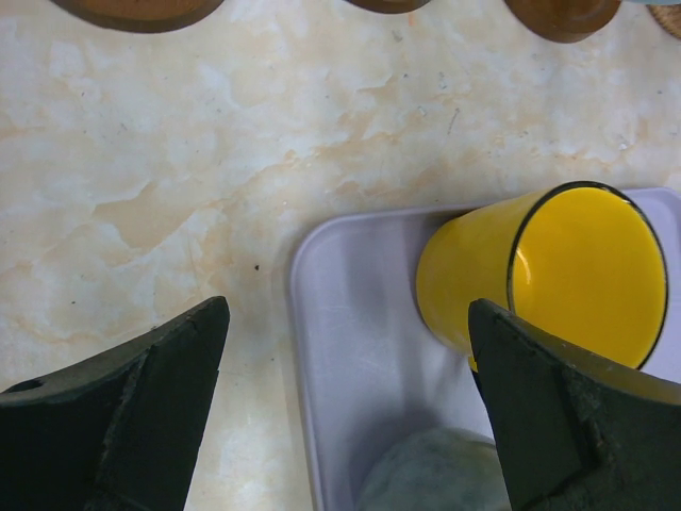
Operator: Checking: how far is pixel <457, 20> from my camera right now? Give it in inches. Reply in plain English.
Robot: The camera sees pixel <457, 20> at a depth of 10.3 in.
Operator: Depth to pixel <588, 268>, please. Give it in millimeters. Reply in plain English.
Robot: Looking through the camera, pixel <588, 268> is about 211 mm away.
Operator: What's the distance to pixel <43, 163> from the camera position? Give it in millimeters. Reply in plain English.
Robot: The distance between the lens and pixel <43, 163> is 184 mm.
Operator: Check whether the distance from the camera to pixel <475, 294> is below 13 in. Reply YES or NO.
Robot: YES
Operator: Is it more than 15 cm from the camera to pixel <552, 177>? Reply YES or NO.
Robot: YES
